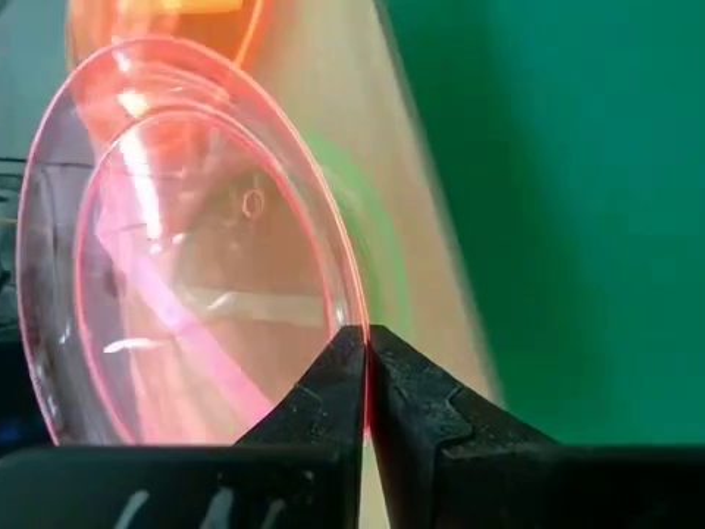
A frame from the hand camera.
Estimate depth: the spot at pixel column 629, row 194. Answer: roughly 25.5 cm
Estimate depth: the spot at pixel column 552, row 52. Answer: roughly 27.2 cm
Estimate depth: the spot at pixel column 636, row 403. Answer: roughly 25.5 cm
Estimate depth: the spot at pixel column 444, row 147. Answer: roughly 31.0 cm
